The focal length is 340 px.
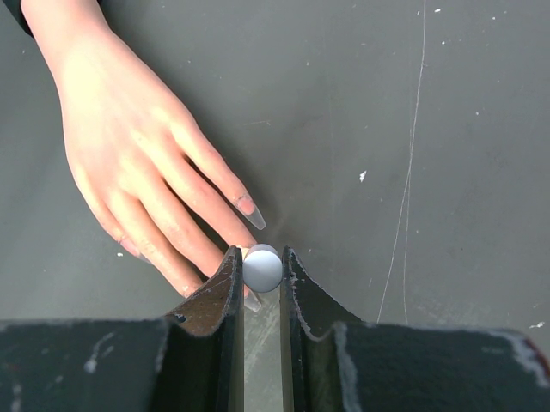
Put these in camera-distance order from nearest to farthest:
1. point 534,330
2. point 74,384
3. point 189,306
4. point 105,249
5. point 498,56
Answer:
point 74,384
point 189,306
point 534,330
point 498,56
point 105,249

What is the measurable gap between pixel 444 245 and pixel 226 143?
139 millimetres

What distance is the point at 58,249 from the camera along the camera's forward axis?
0.750ft

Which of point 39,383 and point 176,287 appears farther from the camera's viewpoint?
point 176,287

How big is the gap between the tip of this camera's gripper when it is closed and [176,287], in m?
0.071

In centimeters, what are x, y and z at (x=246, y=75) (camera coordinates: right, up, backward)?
(-1.8, 8.6, -21.5)

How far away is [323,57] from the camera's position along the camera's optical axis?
8.10 inches

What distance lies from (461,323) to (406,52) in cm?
15.3

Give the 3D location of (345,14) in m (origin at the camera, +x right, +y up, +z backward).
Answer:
(0.044, 0.121, -0.207)

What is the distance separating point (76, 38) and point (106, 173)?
0.084 m

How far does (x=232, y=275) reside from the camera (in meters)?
0.110

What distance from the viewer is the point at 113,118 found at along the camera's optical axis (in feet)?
0.600

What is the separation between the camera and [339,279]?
0.187 m

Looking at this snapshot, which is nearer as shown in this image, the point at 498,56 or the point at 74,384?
the point at 74,384

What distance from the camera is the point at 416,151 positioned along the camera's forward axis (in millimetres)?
187

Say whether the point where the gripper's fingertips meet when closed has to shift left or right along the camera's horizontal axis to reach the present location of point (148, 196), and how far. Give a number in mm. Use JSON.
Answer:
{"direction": "left", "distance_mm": 64}

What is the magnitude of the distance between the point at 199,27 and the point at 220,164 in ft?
0.368

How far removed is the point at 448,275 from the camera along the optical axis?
0.576 feet

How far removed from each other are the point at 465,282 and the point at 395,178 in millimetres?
65

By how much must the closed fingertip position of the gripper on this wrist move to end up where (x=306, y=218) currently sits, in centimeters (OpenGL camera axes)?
(2.2, 1.5, -4.6)

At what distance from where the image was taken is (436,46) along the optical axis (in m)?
0.192

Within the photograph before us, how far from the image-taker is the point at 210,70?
22.1cm

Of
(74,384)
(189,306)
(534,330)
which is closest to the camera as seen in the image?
(74,384)

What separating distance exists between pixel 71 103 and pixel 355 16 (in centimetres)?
17.7

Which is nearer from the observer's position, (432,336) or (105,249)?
(432,336)

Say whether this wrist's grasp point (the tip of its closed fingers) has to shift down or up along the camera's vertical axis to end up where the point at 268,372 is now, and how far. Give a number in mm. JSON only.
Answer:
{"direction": "down", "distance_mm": 72}

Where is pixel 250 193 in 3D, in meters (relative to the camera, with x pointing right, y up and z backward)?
(-0.015, 0.009, -0.204)
